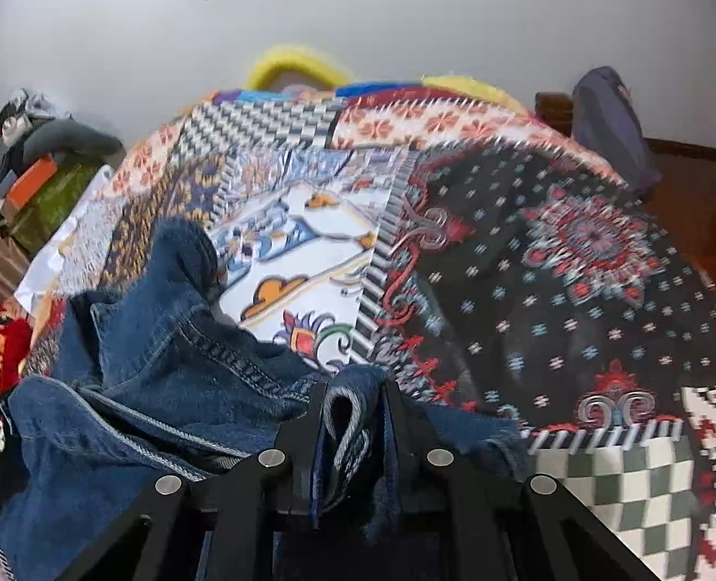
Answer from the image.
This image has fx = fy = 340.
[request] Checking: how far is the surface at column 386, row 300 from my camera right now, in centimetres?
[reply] Somewhere near 18.4 centimetres.
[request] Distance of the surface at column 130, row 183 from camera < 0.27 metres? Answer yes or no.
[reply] No
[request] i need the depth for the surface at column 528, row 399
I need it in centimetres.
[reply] 14.8 centimetres, roughly.
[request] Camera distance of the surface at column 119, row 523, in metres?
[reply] It's roughly 0.046 metres from the lens.
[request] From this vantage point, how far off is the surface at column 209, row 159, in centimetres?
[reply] That's 36.5 centimetres.
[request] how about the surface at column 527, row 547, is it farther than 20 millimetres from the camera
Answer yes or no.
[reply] Yes
